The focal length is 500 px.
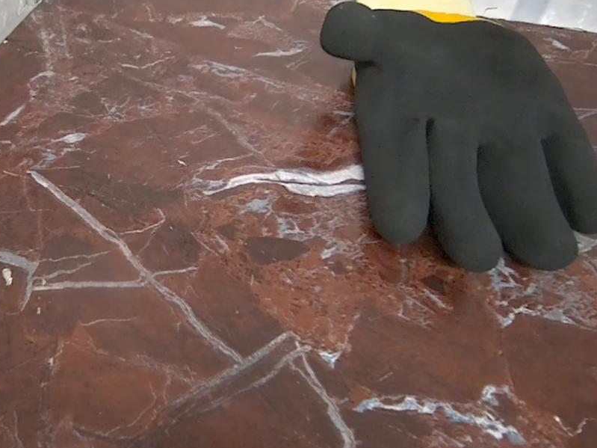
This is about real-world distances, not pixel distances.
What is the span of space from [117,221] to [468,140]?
0.558 feet

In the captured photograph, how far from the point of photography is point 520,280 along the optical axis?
257mm

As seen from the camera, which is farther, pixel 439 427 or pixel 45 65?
pixel 45 65

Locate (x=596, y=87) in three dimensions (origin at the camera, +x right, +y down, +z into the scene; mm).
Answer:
(163, -76, 367)

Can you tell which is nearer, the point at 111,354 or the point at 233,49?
the point at 111,354

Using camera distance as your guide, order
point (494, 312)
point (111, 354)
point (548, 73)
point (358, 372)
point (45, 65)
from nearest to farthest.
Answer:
point (111, 354) → point (358, 372) → point (494, 312) → point (45, 65) → point (548, 73)

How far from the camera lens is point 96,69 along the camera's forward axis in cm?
29.8

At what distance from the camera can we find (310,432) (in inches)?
7.53

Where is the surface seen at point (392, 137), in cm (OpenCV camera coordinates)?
(4.1, -4.0, 27.5)

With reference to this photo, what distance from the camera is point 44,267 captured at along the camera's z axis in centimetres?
20.3

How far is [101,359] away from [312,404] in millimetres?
80

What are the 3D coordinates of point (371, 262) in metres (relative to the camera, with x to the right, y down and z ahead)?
(0.028, 0.016, 0.246)

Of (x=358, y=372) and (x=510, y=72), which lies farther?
(x=510, y=72)

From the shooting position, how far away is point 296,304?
22.3 centimetres

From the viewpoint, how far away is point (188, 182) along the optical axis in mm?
254

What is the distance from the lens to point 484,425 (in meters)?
0.21

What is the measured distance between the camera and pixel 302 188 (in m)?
0.27

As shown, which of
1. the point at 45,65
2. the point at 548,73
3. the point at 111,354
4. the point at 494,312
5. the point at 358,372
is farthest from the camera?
the point at 548,73

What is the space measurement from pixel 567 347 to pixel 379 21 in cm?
16.0

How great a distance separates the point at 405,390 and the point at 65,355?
12.9 centimetres

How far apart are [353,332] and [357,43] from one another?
133 mm

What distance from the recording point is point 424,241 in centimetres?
26.1

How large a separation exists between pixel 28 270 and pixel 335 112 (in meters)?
0.19
